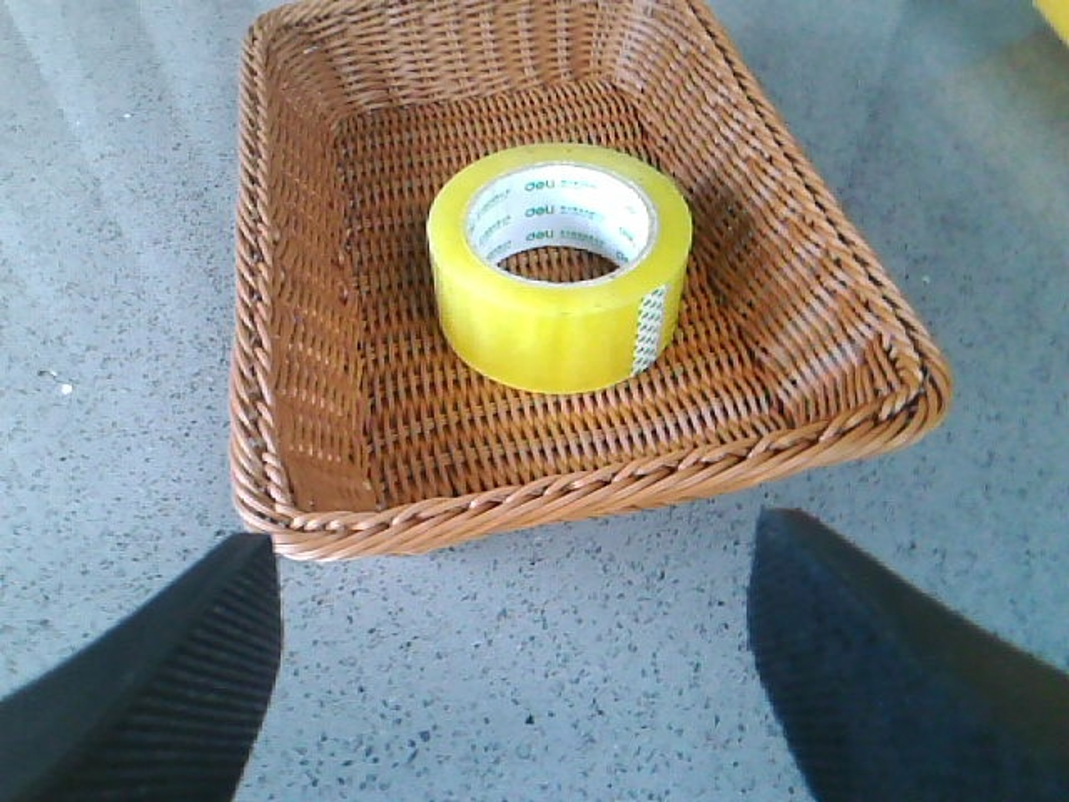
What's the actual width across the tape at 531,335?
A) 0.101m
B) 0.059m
A
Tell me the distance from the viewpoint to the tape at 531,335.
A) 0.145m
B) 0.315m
B
